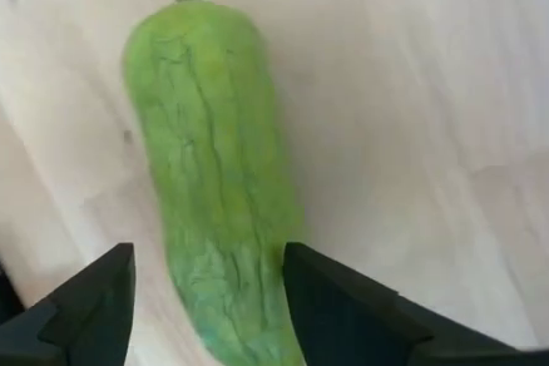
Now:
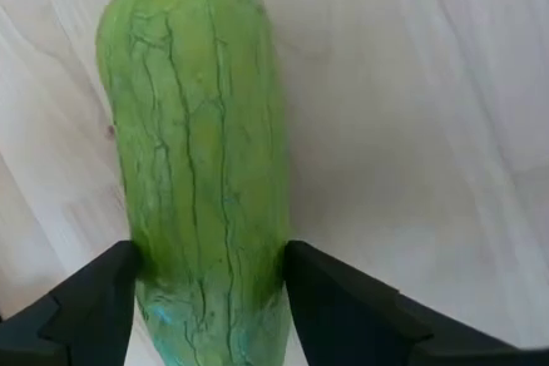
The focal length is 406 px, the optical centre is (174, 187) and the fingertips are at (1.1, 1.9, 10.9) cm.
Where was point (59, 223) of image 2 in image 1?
[80, 217]
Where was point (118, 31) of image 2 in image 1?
[142, 54]
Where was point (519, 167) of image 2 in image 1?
[475, 168]
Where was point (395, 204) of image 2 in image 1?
[377, 199]
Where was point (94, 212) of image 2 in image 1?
[112, 207]
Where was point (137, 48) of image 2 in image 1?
[161, 65]
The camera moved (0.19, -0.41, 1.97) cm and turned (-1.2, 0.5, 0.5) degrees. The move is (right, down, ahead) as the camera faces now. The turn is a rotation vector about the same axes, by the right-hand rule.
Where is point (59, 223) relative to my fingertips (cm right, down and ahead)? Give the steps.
Same point in image 1: (80, 217)
Lens distortion: small
With the camera's turn undone = (80, 217) rotated by (1.2, -0.5, -0.5) degrees = (77, 209)
Shift in x = 77 − 59 = 18 px
Pixels from centre = 77 − 174 = -97 px
Depth = (focal length × move right − pixels from centre × move ahead) ÷ shift = (406 × 0.19 − (-97) × 1.97) ÷ 18 = (77.14 − (-191.09)) ÷ 18 = 268.23 ÷ 18 = 14.9 cm
Right of the camera = (x − centre x) × depth ÷ focal length = (59 − 174) × 14.9 ÷ 406 = -4.2 cm
Down from the camera = (y − centre y) × depth ÷ focal length = (223 − 187) × 14.9 ÷ 406 = 1.3 cm
Offset = (right, down, depth) − fingertips = (-4.2, 1.3, 14.9) − (1.1, 1.9, 10.9) = (-5.3, -0.6, 4.0) cm
Would the fingertips close on that exact spot? no
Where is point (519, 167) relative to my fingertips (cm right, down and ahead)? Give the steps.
Same point in image 1: (475, 168)
Lens distortion: small
With the camera's turn undone = (475, 168) rotated by (1.2, -0.5, -0.5) degrees = (470, 157)
Shift in x = 470 − 519 = -49 px
Pixels from centre = 470 − 174 = 296 px
Depth = (focal length × move right − pixels from centre × move ahead) ÷ shift = (406 × 0.19 − 296 × 1.97) ÷ (-49) = (77.14 − 583.12) ÷ (-49) = -505.98 ÷ (-49) = 10.3 cm
Right of the camera = (x − centre x) × depth ÷ focal length = (519 − 174) × 10.3 ÷ 406 = 8.8 cm
Down from the camera = (y − centre y) × depth ÷ focal length = (167 − 187) × 10.3 ÷ 406 = -0.5 cm
Offset = (right, down, depth) − fingertips = (8.8, -0.5, 10.3) − (1.1, 1.9, 10.9) = (7.7, -2.4, -0.6) cm
Would the fingertips close on that exact spot? no
